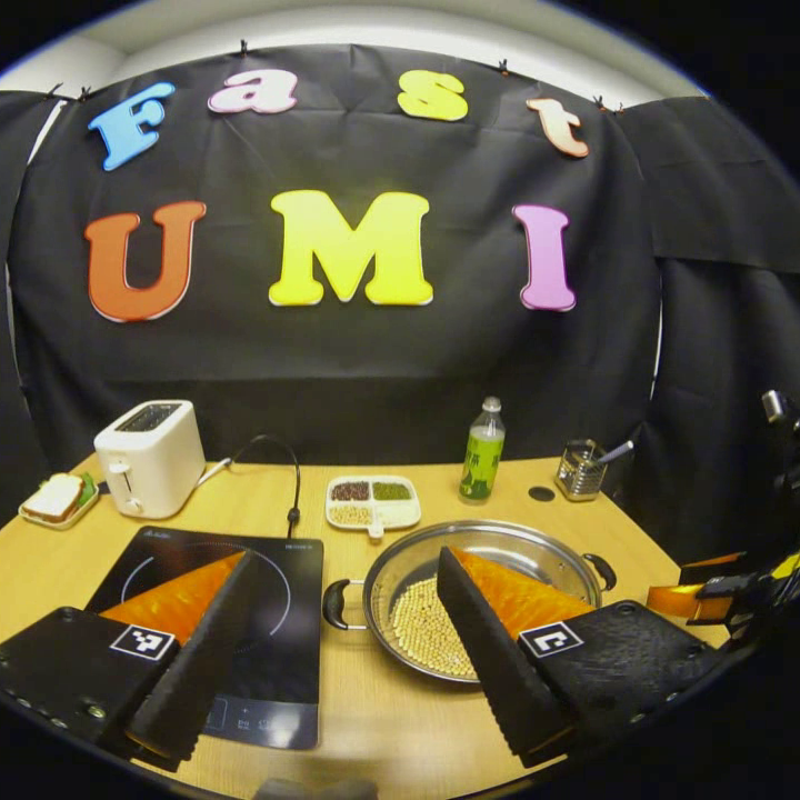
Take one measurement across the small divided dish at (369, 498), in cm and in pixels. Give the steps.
Real span ≈ 14.7 cm
Opposite edges: (326, 502), (418, 502)
Span in pixels = 418 − 326 = 92 px
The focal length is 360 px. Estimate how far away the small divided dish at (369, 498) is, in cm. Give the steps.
Depth = focal length × real span ÷ span in pixels = 360 × 14.7 ÷ 92 = 57.5 cm
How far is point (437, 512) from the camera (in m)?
0.529
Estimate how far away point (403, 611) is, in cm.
30.1
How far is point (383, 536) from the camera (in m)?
0.483
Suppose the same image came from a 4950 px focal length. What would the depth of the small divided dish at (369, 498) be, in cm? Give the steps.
Depth = focal length × real span ÷ span in pixels = 4950 × 14.7 ÷ 92 = 790.9 cm
